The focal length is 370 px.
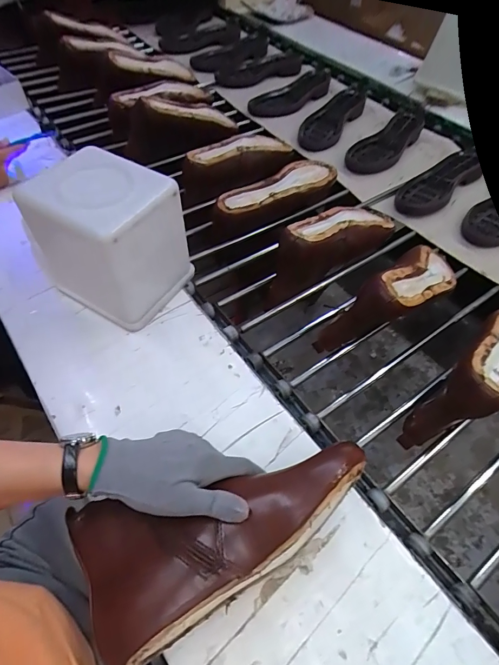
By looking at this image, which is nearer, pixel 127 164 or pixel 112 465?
pixel 112 465

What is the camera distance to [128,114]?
77.1 cm

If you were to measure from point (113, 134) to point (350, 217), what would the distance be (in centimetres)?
62.5

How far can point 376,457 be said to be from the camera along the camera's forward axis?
2.006 ft

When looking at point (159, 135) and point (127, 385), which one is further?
point (159, 135)

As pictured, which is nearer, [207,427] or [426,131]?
[207,427]

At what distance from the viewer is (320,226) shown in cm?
59.0

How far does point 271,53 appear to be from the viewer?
1.308 m

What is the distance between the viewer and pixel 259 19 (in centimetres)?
147.5

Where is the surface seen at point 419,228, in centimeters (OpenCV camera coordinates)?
(33.3, -20.4, 72.3)

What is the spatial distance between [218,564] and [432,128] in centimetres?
111.5

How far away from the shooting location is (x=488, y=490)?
0.603 m

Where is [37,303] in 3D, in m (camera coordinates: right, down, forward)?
(-0.301, -0.041, 0.523)

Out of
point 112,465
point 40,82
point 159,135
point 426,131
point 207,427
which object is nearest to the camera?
point 112,465

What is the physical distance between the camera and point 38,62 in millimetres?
1129

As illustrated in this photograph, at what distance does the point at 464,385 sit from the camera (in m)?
0.432

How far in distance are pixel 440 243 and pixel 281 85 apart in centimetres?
77.2

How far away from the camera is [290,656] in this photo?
320mm

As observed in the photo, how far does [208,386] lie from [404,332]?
1.668 ft

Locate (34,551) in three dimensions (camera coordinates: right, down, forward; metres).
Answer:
(-0.250, 0.255, 0.428)

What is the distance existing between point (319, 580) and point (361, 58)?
1.357 m

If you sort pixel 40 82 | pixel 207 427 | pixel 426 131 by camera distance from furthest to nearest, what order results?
pixel 40 82, pixel 426 131, pixel 207 427

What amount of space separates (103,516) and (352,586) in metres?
0.245
